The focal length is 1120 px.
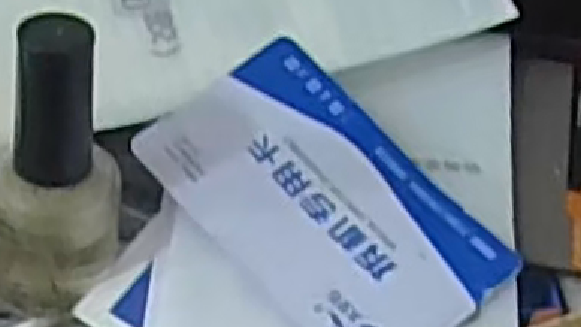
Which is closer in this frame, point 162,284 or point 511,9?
point 162,284

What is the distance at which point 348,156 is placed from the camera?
283 millimetres

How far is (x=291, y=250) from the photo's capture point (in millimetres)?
268

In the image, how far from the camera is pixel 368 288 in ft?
0.87

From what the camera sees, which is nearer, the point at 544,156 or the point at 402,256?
the point at 402,256

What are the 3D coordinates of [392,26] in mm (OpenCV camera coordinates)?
(27, -37, 302)

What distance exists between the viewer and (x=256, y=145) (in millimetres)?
281

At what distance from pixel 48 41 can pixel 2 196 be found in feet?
0.14

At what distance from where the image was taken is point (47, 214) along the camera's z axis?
260 mm

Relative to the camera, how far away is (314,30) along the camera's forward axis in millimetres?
299

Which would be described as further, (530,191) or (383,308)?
(530,191)

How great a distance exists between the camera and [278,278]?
10.37 inches

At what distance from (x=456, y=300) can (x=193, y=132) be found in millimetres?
76

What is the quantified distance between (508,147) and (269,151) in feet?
0.21

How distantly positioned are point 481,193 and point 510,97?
32 mm

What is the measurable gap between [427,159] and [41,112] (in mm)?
103

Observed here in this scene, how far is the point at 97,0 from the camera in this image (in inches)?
11.59

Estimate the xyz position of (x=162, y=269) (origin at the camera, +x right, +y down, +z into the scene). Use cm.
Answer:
(-3.1, 2.6, 26.9)

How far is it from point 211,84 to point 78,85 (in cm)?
5.3

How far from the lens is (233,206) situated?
0.27 m

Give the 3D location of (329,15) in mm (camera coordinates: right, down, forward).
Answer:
(10, -39, 301)
